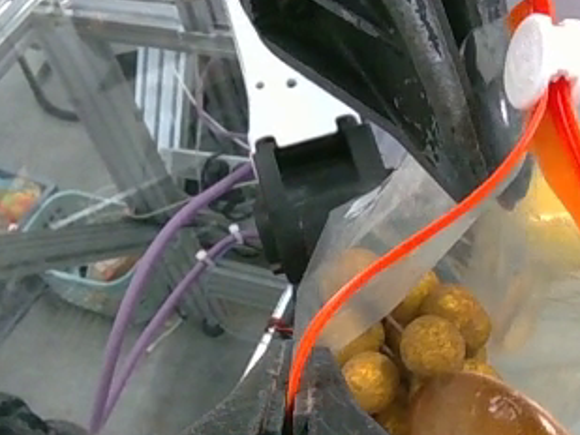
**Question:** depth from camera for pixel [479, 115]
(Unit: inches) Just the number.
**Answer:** 5.6

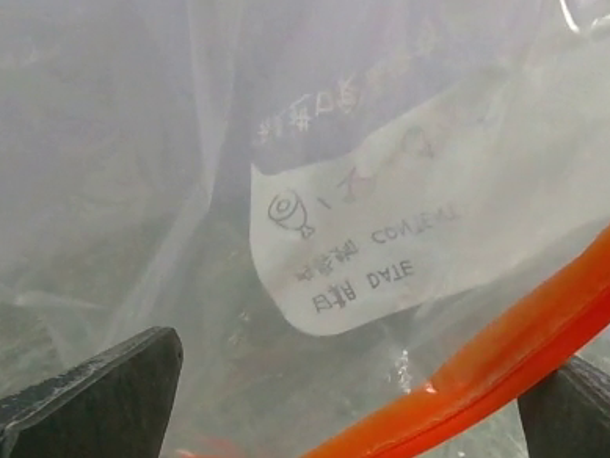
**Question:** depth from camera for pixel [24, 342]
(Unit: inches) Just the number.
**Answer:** 22.7

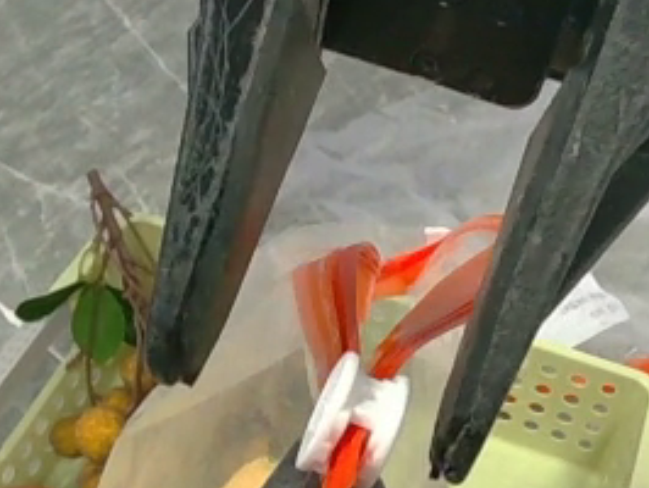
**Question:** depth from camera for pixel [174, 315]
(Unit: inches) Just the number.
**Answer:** 5.1

